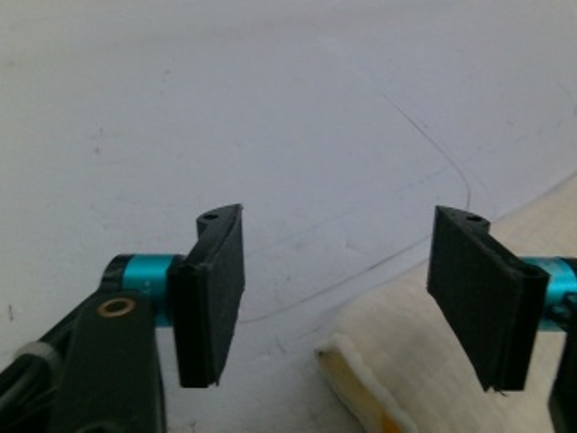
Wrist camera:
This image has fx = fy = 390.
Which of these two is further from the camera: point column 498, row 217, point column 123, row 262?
Point column 498, row 217.
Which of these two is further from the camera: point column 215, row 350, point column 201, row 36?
Point column 201, row 36.
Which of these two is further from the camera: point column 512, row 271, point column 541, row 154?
Point column 541, row 154.
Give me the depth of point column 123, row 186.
0.152 m.
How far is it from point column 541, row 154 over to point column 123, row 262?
0.216 m.
